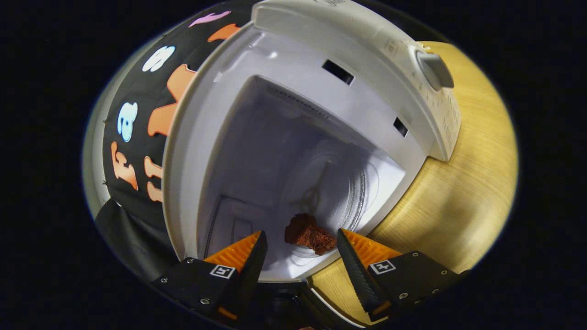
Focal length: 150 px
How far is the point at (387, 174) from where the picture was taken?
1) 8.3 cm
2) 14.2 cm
2) 14.2 cm
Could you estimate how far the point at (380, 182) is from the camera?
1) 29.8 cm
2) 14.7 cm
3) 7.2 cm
2) 14.7 cm
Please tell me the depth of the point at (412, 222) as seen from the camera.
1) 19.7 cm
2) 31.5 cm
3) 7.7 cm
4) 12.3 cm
4) 12.3 cm
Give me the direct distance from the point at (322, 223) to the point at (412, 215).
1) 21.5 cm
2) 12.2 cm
2) 12.2 cm
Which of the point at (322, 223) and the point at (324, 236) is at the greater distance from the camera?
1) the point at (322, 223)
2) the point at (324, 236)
1) the point at (322, 223)
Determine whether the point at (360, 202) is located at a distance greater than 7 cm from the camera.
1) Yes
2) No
1) Yes
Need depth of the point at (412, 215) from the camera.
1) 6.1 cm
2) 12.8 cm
2) 12.8 cm
